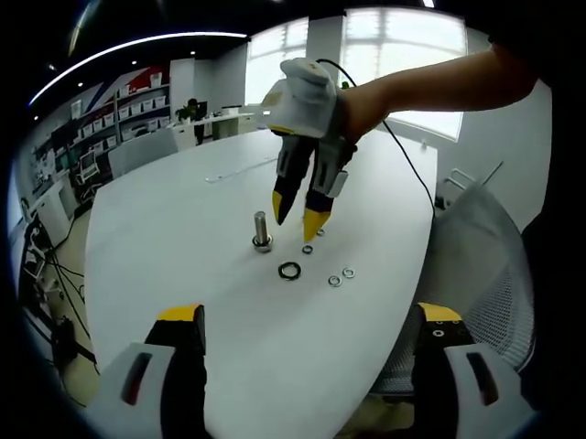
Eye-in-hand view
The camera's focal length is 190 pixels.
Please compute the straight-line distance between the large washer located at (x=290, y=269) and the surface at (x=449, y=250).
A. 133 cm B. 274 cm C. 65 cm D. 32 cm
D
How far from the surface at (x=392, y=144) is the surface at (x=230, y=278)?
A. 292 cm B. 147 cm C. 1159 cm D. 582 cm
B
Distance between the surface at (x=232, y=360) and the surface at (x=259, y=297) please
A. 10 cm B. 20 cm
A
Which is nearer to the camera, would you say: the surface at (x=259, y=297) or the large washer located at (x=290, y=269)?
A. the large washer located at (x=290, y=269) B. the surface at (x=259, y=297)
B
which is deeper the surface at (x=241, y=355) or the surface at (x=262, y=206)
A. the surface at (x=262, y=206) B. the surface at (x=241, y=355)
A
camera to the surface at (x=392, y=144) distance pls
A. 129 cm B. 33 cm C. 17 cm D. 65 cm
A
Under 63 cm from the camera, the surface at (x=449, y=250)?
A. Yes B. No
A
